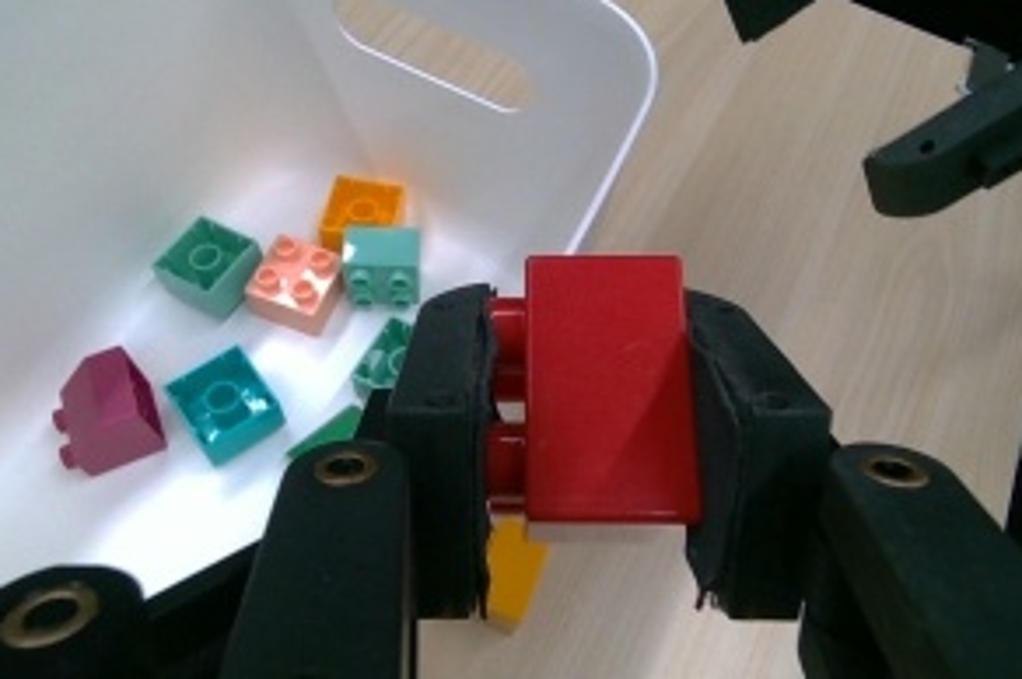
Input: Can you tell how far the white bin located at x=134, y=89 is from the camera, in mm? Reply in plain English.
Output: The white bin located at x=134, y=89 is at a depth of 274 mm.
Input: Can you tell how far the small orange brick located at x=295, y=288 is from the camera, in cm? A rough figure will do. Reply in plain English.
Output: The z-distance from the camera to the small orange brick located at x=295, y=288 is 31 cm.
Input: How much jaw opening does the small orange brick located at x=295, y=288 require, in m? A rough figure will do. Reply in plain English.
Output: The width across the small orange brick located at x=295, y=288 works out to 0.03 m.
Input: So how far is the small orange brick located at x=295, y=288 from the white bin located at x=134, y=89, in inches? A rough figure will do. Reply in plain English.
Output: The vector from the small orange brick located at x=295, y=288 to the white bin located at x=134, y=89 has a length of 4 in.
